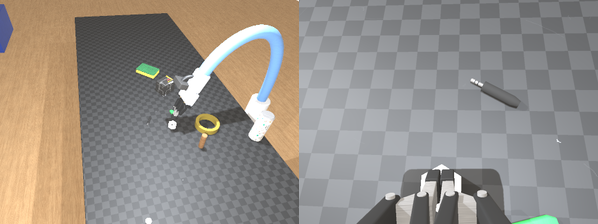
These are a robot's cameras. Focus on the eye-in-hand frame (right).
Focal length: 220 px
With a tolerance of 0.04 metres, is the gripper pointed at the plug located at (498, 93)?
Nope.
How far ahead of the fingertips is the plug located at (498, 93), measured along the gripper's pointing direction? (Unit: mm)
In the gripper's forward direction, the gap from the tips to the plug located at (498, 93) measures 68 millimetres.
